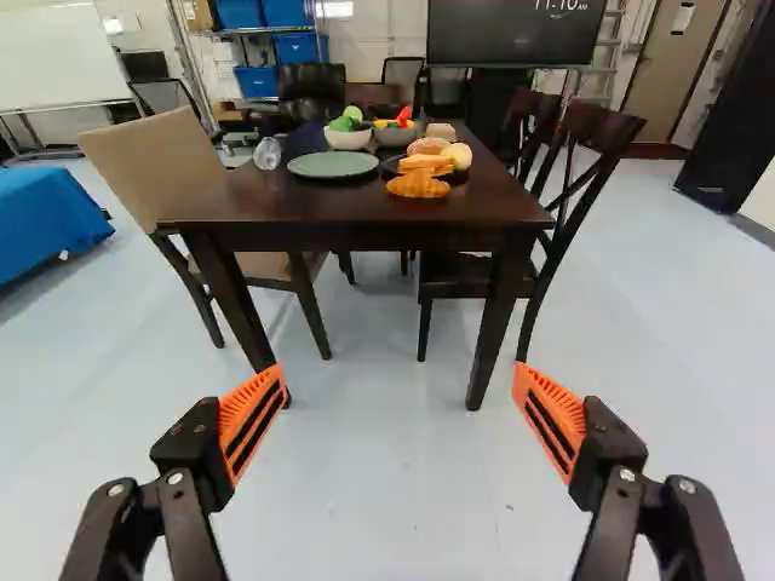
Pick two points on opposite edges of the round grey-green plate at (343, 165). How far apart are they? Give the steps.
Real size ≈ 24.1 cm
Endpoints: (287, 165), (377, 165)
Apparent size = 377 − 287 = 90 px
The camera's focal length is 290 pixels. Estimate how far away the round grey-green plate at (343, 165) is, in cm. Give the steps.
Distance = focal length × real size ÷ apparent size = 290 × 24.1 ÷ 90 = 77.7 cm
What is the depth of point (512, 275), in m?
0.64
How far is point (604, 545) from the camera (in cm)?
8.2
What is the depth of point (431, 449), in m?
0.90
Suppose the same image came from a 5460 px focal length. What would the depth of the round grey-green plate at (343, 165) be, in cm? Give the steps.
Distance = focal length × real size ÷ apparent size = 5460 × 24.1 ÷ 90 = 1462.1 cm
